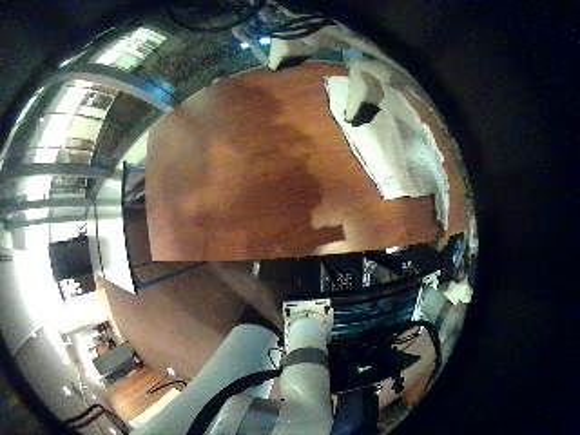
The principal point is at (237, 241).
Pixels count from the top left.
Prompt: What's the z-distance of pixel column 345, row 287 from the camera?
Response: The depth is 0.310 metres.

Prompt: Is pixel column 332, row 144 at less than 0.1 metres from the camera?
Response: No.

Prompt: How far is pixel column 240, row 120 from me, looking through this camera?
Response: Somewhere near 0.283 metres.

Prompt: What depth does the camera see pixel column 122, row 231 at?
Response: Somewhere near 0.610 metres.

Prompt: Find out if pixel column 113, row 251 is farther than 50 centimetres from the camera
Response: Yes.

